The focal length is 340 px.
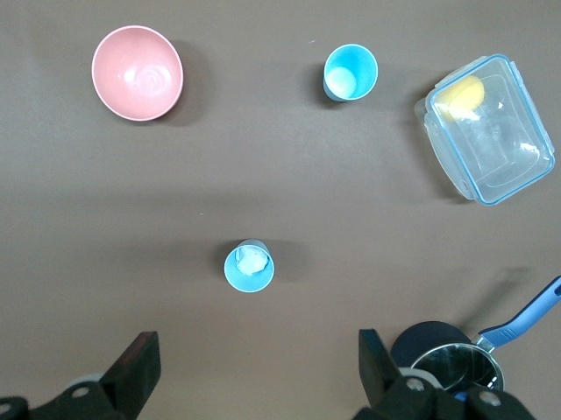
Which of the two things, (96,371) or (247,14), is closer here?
(247,14)

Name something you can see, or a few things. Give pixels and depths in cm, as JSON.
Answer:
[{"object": "brighter cup", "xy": [351, 73], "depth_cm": 55.2}]

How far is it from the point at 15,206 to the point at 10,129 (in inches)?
5.12

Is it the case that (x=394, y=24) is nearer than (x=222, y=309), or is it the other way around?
(x=394, y=24)

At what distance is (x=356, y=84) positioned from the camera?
1.808ft

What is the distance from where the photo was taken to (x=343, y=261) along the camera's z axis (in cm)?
60.7

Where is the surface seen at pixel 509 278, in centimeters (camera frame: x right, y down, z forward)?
(41.7, 12.4, 61.7)

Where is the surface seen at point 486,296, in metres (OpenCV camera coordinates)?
(0.378, 0.157, 0.622)

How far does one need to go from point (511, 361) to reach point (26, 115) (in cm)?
97.5

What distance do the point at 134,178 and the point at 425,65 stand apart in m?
0.521

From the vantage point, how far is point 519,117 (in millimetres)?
526

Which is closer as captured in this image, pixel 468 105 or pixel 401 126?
pixel 468 105

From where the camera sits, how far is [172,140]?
22.31 inches

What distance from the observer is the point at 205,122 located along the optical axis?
0.563 metres

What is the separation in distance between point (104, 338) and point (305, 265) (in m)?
0.395

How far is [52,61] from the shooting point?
543 mm

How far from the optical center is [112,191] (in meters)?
0.579

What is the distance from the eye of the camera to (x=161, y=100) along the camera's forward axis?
545 mm
